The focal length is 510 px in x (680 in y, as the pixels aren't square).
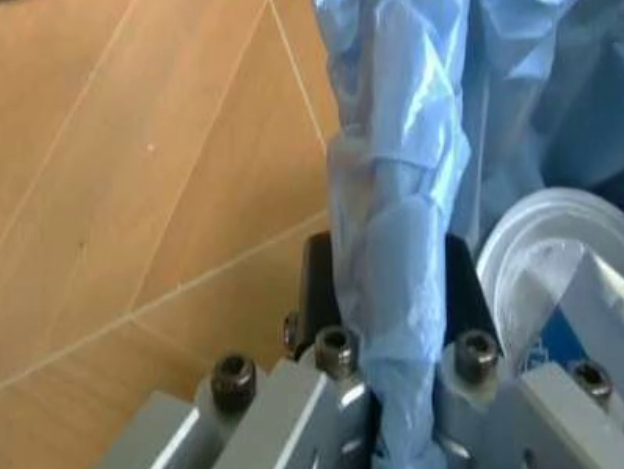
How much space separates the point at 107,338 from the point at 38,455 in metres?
0.08

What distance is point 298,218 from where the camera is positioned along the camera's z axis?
0.45 meters

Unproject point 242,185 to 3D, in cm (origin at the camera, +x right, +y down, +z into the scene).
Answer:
(-6.3, -3.4, 46.9)

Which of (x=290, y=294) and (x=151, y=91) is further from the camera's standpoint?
(x=151, y=91)

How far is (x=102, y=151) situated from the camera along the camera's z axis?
493 mm

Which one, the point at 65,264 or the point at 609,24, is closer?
the point at 609,24

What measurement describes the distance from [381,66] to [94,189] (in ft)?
1.48

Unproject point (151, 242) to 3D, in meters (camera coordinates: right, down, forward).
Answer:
(-0.143, 0.005, 0.460)

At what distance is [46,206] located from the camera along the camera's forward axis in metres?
0.48

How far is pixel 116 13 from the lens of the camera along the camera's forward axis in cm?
54.5

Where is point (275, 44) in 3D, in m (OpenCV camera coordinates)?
(-0.037, -0.145, 0.515)

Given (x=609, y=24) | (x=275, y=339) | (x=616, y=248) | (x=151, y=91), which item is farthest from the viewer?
(x=151, y=91)

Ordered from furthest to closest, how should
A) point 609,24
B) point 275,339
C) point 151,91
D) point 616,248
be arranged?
point 151,91, point 275,339, point 616,248, point 609,24

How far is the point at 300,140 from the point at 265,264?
0.317 feet

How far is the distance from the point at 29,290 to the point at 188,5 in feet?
0.86

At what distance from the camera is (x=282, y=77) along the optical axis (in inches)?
19.75

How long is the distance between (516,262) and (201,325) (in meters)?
0.28

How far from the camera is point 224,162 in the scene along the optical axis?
0.48 metres

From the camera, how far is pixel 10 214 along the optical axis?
0.48 meters

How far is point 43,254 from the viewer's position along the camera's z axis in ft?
1.52

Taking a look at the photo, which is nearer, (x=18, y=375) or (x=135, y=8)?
(x=18, y=375)

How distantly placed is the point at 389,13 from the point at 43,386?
1.420 feet

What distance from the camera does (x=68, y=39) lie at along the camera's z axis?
21.22 inches
